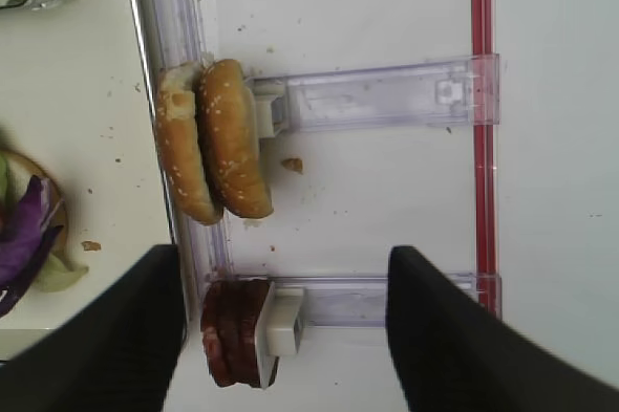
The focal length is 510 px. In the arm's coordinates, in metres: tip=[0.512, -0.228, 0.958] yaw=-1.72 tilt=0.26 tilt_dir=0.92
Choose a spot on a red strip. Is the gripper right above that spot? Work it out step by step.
Red strip: pixel (487, 231)
Going straight down, the gripper lands at: (356, 121)
Offset right in the picture ~ 0.078 m
Offset up in the picture ~ -0.063 m
Picture right, in the arm's axes = (cos(yaw), sin(yaw)) = (cos(-1.72), sin(-1.72)) = (-0.149, -0.989)
Picture up, in the arm's axes = (-sin(yaw), cos(yaw)) = (0.989, -0.149)
Move = offset right * picture right + offset up * picture up = 0.078 * (-0.149, -0.989) + (-0.063) * (0.989, -0.149) = (-0.074, -0.068) m
Goal = tip + move = (0.512, -0.228) + (-0.074, -0.068) = (0.438, -0.296) m
Length of the move = sqrt((-0.074)**2 + (-0.068)**2) = 0.100 m
Lined up (within 0.02 m)? 0.100 >= 0.02, so no
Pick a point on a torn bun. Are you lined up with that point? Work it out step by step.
Torn bun: pixel (226, 117)
Going straight down, the gripper lands at: (356, 121)
Offset right in the picture ~ -0.053 m
Offset up in the picture ~ 0.014 m
Picture right, in the arm's axes = (cos(yaw), sin(yaw)) = (cos(-1.72), sin(-1.72)) = (-0.149, -0.989)
Picture up, in the arm's axes = (-sin(yaw), cos(yaw)) = (0.989, -0.149)
Move = offset right * picture right + offset up * picture up = -0.053 * (-0.149, -0.989) + 0.014 * (0.989, -0.149) = (0.022, 0.050) m
Goal = tip + move = (0.512, -0.228) + (0.022, 0.050) = (0.534, -0.178) m
Length of the move = sqrt(0.022**2 + 0.050**2) = 0.055 m
Lined up (within 0.02 m)? 0.055 >= 0.02, so no
